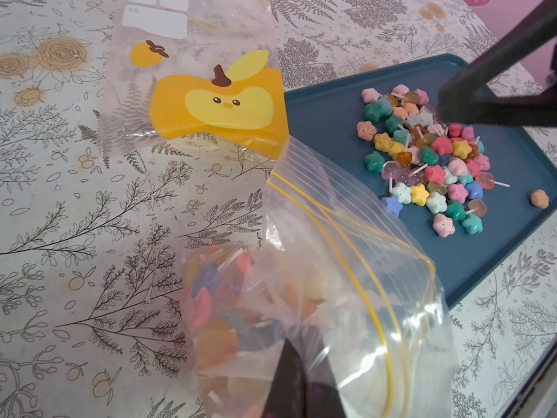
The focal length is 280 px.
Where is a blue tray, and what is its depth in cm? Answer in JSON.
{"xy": [464, 255], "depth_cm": 30.1}
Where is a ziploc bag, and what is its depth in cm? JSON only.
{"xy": [200, 92], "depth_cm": 26.5}
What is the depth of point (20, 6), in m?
0.29
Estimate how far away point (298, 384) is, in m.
0.07
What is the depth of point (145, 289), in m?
0.21
